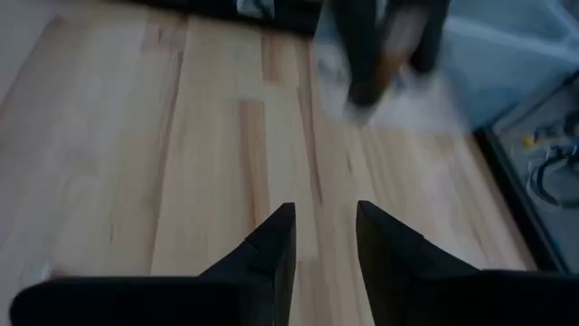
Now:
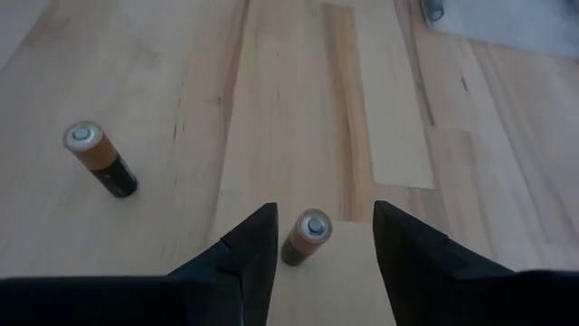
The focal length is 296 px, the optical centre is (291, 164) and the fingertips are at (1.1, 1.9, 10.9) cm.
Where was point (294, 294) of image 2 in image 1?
out of view
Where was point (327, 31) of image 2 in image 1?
[242, 127]
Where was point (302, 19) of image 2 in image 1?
[221, 117]
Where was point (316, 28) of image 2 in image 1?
[232, 125]
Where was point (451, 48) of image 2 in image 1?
[343, 135]
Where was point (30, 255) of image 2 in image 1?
out of view
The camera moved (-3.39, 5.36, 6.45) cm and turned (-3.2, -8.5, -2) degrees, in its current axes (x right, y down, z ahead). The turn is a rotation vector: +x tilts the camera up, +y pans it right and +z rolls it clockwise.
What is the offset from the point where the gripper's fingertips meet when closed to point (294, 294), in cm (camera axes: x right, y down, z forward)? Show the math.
Same point in image 1: out of view, so can't triangulate
Depth by eye ≈ 14.4 cm
Right of the camera = (x − centre x) × depth / focal length = (294 − 291) × 14.4 / 296 = 0.1 cm
Down from the camera = (y − centre y) × depth / focal length = (294 − 164) × 14.4 / 296 = 6.3 cm
From the fingertips = (right, down, depth) − fingertips = (0.1, 6.3, 14.4) − (1.1, 1.9, 10.9) = (-1.0, 4.4, 3.5) cm
Between the fingers? no
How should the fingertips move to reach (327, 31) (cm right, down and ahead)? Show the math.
Same point in image 1: (242, 127)
Lens distortion: small
With the camera's turn undone = (242, 127) rotated by (3.2, 8.5, 2) degrees = (288, 110)
Parallax in y = 110 − 31 = 79 px
Pixels from centre = 110 − 164 = -54 px
Depth = (focal length × move down − pixels from centre × move ahead) / parallax = (296 × 5.36 − (-54) × 6.45) / 79 = (1586.56 − (-348.3)) / 79 = 1934.86 / 79 = 24.5 cm
Right of the camera = (x − centre x) × depth / focal length = (327 − 291) × 24.5 / 296 = 3.0 cm
Down from the camera = (y − centre y) × depth / focal length = (31 − 164) × 24.5 / 296 = -11.0 cm
From the fingertips = (right, down, depth) − fingertips = (3.0, -11.0, 24.5) − (1.1, 1.9, 10.9) = (1.9, -12.9, 13.6) cm
Between the fingers? no
